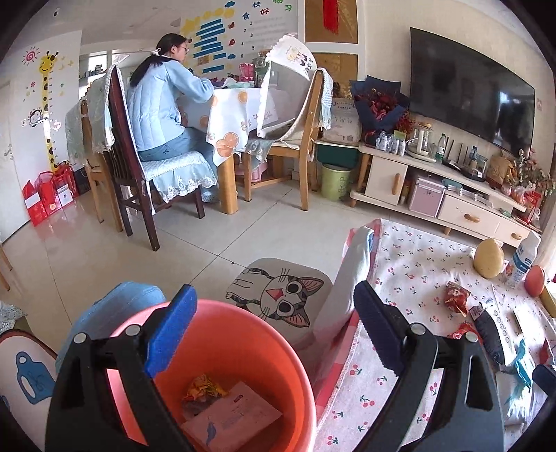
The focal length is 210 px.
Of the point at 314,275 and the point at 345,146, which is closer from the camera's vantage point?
the point at 314,275

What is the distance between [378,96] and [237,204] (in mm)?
1201

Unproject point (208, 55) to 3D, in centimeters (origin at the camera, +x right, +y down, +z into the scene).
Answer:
(-69.0, -178.4, 159.4)

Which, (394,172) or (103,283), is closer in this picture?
(103,283)

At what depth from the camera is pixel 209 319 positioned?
0.210 m

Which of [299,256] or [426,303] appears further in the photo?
[299,256]

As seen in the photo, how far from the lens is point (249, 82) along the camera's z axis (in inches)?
42.24

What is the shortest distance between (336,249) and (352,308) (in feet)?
2.787

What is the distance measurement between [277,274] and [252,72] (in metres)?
1.370

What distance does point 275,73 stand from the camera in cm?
94.3

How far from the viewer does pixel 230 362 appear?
0.749 ft

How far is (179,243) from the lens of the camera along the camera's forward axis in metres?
1.090

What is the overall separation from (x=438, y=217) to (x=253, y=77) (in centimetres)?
158.1

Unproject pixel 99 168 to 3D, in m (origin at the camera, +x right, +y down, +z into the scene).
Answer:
(-1.162, -0.387, 1.017)

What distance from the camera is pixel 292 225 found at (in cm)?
126.4

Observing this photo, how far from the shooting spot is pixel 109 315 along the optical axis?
0.217 metres

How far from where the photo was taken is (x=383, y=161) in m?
1.173
